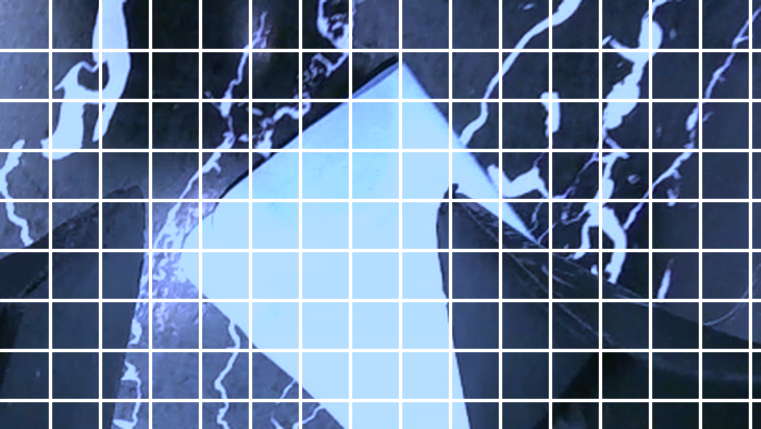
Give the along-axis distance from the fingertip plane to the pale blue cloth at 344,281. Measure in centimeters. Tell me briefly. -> That'd be 0.8 centimetres.
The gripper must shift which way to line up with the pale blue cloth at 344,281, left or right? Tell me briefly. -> Right, no doubt.
